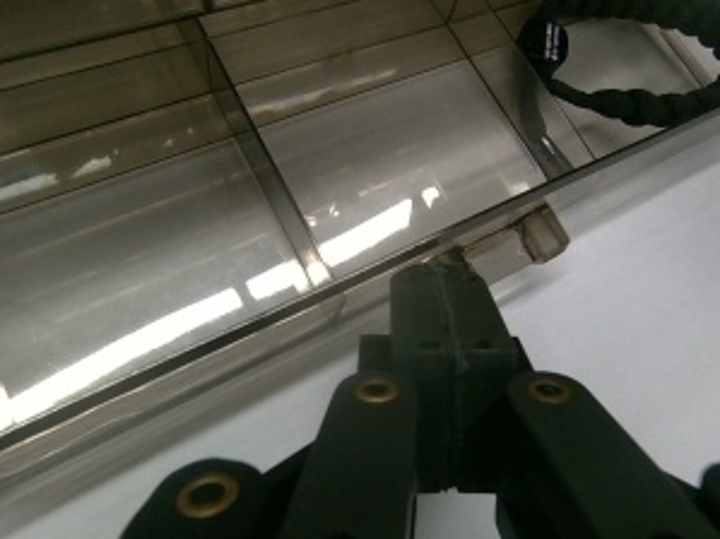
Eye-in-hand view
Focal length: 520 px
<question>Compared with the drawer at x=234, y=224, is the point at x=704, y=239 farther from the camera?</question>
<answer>yes</answer>
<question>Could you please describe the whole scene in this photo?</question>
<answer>A dark gripper with its jaws closed reaches toward the edge of a see-through, smoky-tinted container with dividers, which rests on a white surface. Bright light reflects off the container's floor, and a dark, twisted item lies in one of its compartments.</answer>
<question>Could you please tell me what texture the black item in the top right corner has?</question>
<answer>Twisted, like braided rope</answer>
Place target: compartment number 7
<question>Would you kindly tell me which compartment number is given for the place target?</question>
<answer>Compartment number 7</answer>
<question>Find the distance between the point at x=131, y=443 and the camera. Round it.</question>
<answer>approx. 0.10 m</answer>
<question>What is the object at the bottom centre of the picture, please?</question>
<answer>It is a dark robotic gripper with its fingers closed together.</answer>
